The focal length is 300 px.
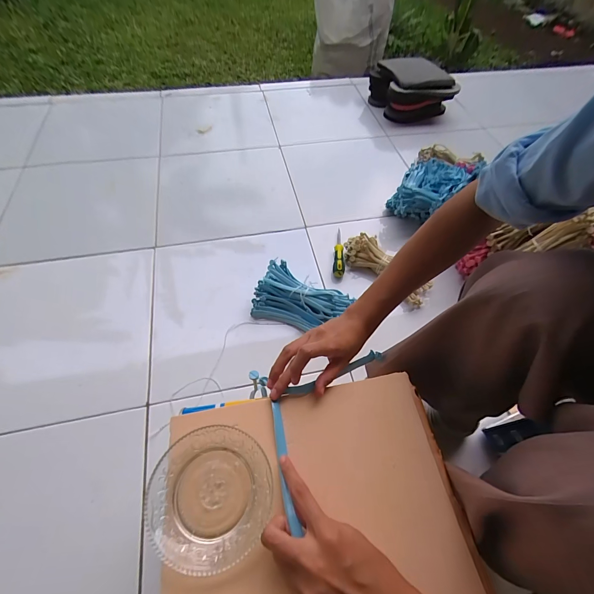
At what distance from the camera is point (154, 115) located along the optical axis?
3.654 feet

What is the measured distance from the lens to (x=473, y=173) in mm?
734

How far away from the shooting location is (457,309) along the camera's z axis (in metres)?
0.299

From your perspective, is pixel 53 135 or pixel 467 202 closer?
pixel 467 202

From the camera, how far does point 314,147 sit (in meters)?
1.005

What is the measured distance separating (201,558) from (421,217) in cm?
81.1

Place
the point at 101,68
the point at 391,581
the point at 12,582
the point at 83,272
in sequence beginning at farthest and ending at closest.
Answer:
the point at 101,68, the point at 83,272, the point at 12,582, the point at 391,581

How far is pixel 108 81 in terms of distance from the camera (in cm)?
158.5

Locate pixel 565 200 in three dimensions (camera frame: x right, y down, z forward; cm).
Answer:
(22.3, -8.0, 25.0)

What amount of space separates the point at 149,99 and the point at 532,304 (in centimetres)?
133.9

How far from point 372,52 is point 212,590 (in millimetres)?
1722

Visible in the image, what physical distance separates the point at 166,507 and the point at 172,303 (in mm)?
440

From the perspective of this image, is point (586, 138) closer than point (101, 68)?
Yes

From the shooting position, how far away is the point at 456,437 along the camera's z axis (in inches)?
20.91

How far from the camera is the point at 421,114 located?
1.074m

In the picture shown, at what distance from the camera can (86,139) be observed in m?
1.110

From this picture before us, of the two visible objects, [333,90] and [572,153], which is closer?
[572,153]

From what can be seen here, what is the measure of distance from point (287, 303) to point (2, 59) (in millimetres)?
2178

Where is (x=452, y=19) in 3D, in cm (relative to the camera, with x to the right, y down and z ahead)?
(83.7, -149.9, 163.2)

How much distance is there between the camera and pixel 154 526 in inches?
10.71

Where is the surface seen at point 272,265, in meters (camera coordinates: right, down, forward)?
(-0.055, -0.071, 0.681)

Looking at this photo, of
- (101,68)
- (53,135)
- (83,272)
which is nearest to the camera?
(83,272)

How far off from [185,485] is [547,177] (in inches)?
17.03
